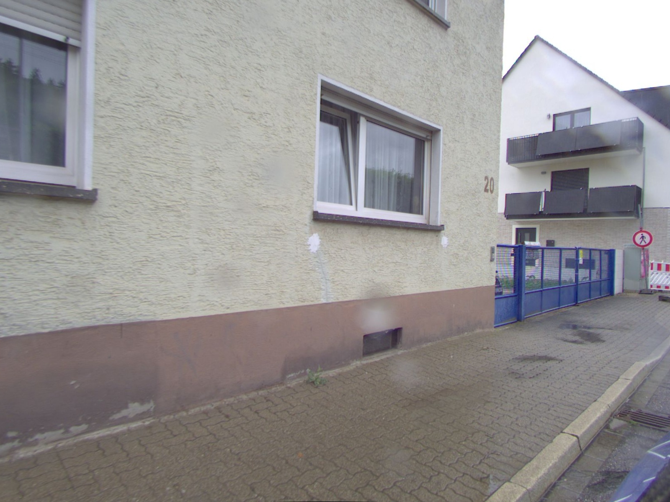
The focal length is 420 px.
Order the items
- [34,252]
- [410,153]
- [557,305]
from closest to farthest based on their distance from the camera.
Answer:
[34,252]
[410,153]
[557,305]

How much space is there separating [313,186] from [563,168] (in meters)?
21.2

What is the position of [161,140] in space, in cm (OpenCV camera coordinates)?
(-133, -82, 315)

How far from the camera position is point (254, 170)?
3766 mm

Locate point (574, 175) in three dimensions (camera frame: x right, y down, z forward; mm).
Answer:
(12255, -3717, 21454)

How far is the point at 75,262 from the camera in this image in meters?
2.76

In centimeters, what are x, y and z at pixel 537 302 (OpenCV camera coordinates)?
(439, 106, 910)

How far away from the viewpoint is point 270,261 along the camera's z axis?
3940 mm

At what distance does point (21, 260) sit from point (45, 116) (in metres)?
1.08

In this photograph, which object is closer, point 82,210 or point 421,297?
point 82,210

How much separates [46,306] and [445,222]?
502 centimetres

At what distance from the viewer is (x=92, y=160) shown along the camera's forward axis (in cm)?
283

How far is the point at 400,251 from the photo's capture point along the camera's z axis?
5375 millimetres

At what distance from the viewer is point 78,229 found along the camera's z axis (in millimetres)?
2774

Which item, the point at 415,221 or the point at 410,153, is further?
the point at 410,153

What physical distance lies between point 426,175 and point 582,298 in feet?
25.6

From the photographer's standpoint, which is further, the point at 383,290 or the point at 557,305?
the point at 557,305

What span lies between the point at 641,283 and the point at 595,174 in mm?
7736

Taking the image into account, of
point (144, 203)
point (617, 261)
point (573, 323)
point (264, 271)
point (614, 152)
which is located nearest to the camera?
point (144, 203)

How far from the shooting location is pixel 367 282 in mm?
4949

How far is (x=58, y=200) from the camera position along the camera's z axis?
2678 millimetres

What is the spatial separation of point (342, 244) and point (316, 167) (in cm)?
86

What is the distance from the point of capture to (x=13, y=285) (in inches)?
99.3
